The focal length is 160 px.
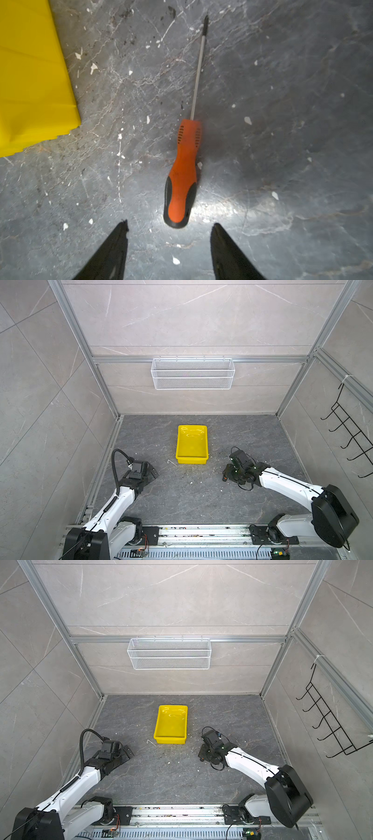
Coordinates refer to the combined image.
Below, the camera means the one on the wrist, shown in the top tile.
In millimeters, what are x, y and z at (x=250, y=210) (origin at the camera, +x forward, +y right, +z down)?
(133, 51, 53)

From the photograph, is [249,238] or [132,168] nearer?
[249,238]

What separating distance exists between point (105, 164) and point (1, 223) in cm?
29.1

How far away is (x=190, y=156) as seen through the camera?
122mm

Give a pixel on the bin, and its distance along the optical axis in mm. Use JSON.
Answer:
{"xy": [27, 97], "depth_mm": 118}

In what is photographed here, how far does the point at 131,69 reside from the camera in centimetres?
14.3

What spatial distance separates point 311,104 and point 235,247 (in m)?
0.099

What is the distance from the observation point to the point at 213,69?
0.125 m

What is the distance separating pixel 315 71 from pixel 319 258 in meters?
0.123

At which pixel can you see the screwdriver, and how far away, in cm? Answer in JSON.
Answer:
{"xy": [182, 174], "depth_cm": 12.1}

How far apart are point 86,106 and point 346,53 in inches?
8.45

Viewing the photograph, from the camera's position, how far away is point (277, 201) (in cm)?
12.7

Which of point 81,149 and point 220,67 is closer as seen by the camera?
point 220,67

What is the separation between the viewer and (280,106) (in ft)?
0.387

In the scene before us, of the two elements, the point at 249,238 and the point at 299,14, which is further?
the point at 249,238

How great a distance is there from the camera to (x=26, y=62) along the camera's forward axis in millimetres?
122

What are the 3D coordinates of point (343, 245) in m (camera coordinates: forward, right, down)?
(0.120, 0.106, 0.067)

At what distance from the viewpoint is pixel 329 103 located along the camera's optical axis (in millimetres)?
111

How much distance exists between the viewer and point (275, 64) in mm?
115
